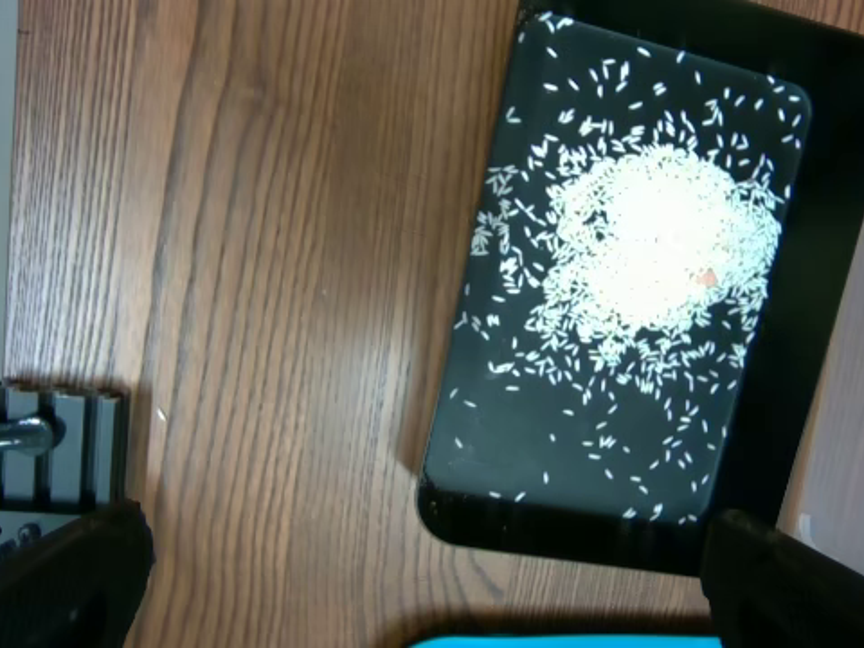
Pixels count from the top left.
The forward offset of the black tray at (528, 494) from the gripper's fingertips along the gripper's axis is 17 centimetres.
Aligning the TCP with the black tray requires a shift to the right.
